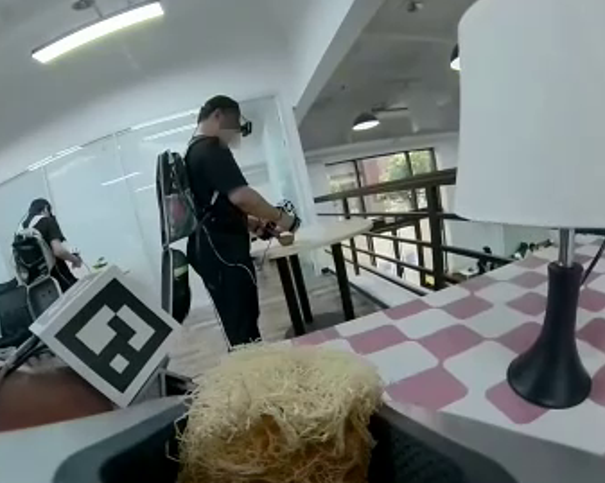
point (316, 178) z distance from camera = 6.5m.
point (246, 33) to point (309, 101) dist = 1.2m.
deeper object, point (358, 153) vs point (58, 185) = Point (358, 153).
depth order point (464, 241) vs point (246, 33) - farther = Point (464, 241).
